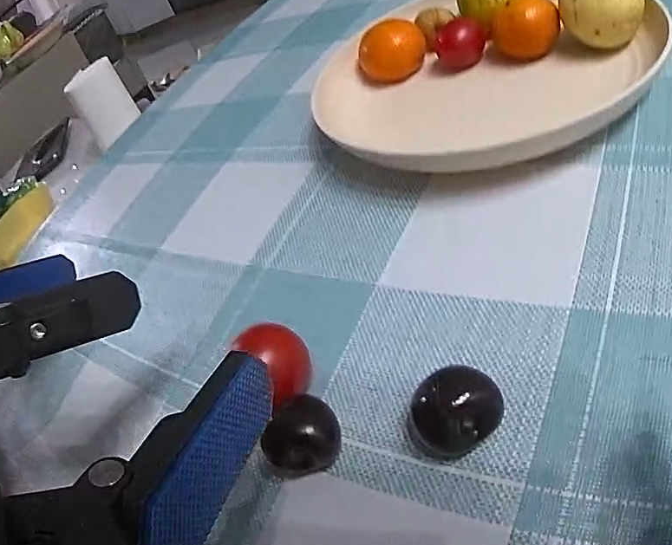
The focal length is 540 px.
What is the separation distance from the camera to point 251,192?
287 mm

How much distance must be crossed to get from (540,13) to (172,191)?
241mm

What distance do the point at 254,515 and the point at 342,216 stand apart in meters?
0.138

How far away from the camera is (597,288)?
17.2 cm

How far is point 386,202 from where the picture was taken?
242 mm

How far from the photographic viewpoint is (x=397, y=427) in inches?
6.74

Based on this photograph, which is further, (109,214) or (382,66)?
(109,214)

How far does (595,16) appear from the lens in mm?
227

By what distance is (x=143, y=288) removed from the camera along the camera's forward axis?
27.0cm

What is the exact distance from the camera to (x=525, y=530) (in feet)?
0.438

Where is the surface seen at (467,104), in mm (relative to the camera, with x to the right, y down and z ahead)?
(68, -89, 265)

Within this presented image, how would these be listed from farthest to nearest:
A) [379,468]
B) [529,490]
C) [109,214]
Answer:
1. [109,214]
2. [379,468]
3. [529,490]

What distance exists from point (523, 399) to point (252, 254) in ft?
0.476

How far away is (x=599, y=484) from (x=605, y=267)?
0.269 feet

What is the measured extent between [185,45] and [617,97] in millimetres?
2484

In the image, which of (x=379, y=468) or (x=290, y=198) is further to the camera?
(x=290, y=198)

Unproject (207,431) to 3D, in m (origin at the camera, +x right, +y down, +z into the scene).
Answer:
(-0.025, 0.029, 0.095)

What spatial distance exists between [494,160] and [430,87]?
0.335ft

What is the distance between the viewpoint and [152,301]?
0.261 m

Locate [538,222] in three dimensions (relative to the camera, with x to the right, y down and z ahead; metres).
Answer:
(0.080, -0.020, 0.201)

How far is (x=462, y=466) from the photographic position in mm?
154

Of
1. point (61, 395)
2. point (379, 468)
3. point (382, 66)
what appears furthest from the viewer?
point (382, 66)

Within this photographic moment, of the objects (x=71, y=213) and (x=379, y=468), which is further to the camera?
(x=71, y=213)
